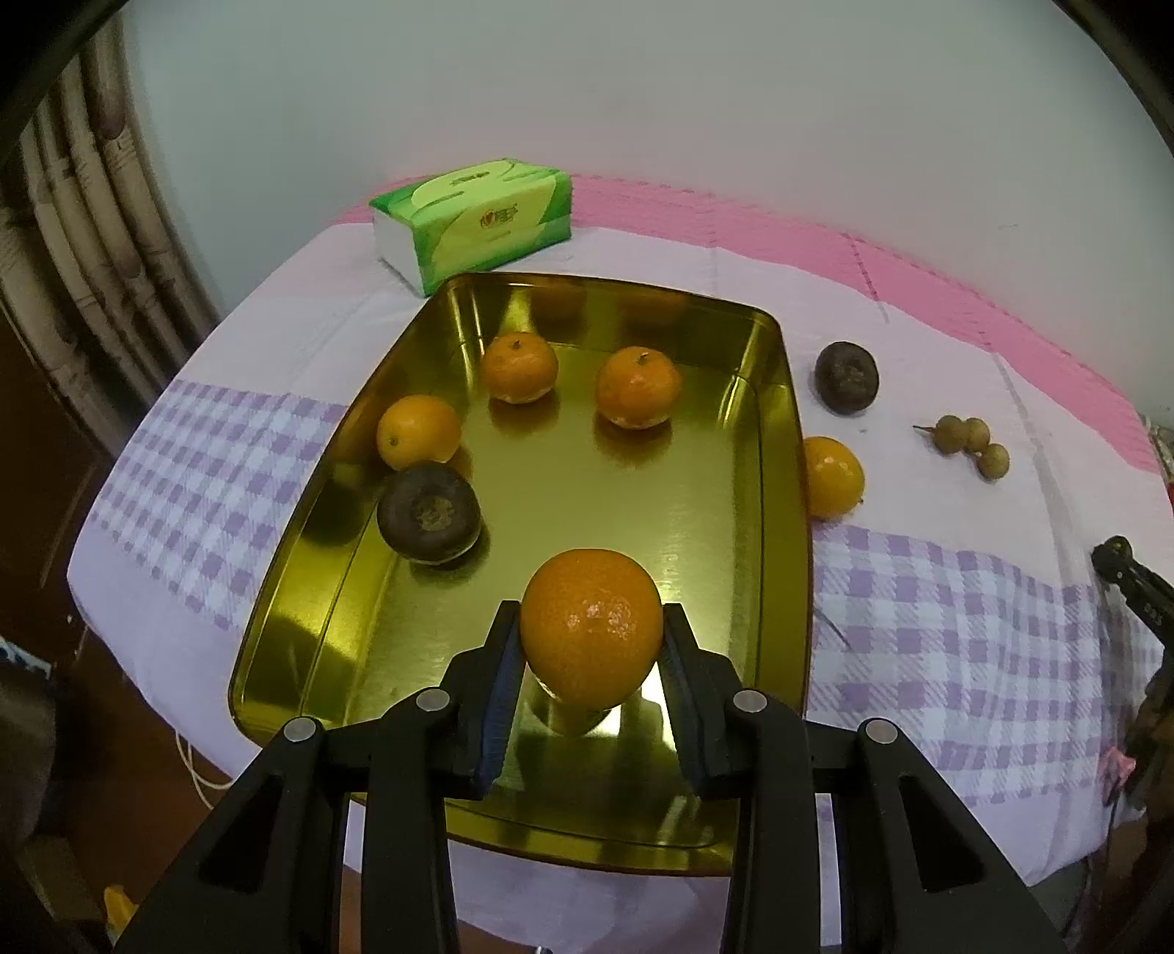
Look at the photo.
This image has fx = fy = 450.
| distance the gold tray at (352, 627) to the green tissue box at (483, 216) | 26.6 cm |
| the dark fruit at (430, 514) compared to the orange at (593, 624), nearer | the orange |
| viewer distance to the green tissue box | 26.1 cm |
| lens-to-gold tray distance | 16.2 cm |
| true width of the orange at (593, 624) | 3.3 cm |
